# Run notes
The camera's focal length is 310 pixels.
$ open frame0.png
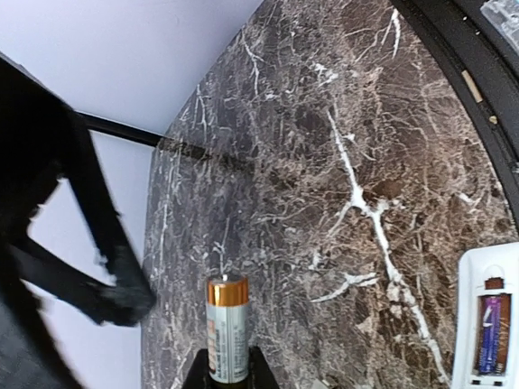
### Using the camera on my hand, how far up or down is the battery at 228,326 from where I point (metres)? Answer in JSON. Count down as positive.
{"down_m": -0.031}

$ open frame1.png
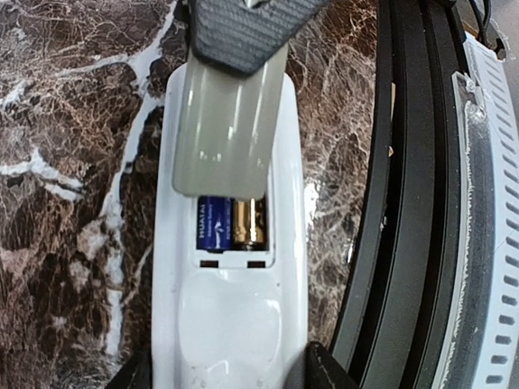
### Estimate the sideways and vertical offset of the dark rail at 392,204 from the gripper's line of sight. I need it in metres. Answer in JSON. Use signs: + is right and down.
{"right_m": 0.073, "down_m": -0.034}

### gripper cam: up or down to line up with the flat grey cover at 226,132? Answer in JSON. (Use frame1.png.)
{"answer": "up"}

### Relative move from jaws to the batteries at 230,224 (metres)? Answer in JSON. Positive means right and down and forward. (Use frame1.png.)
{"right_m": 0.000, "down_m": -0.042, "forward_m": 0.019}

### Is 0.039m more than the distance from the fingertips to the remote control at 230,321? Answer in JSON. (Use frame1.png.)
{"answer": true}

